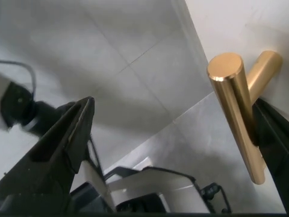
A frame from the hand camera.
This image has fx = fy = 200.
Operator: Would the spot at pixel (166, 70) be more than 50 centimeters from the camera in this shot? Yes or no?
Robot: Yes
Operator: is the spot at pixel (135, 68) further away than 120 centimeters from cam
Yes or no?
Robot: No
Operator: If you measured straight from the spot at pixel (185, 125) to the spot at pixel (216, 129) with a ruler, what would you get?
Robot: 15 centimeters
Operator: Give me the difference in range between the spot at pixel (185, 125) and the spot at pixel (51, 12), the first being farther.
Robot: 46 centimeters
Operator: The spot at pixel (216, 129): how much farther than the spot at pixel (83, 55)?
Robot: 28 centimeters
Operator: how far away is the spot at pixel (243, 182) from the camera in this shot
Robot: 76 centimeters
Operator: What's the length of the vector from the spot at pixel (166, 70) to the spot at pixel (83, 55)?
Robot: 29 centimeters
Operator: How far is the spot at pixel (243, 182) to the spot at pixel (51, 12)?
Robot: 88 centimeters
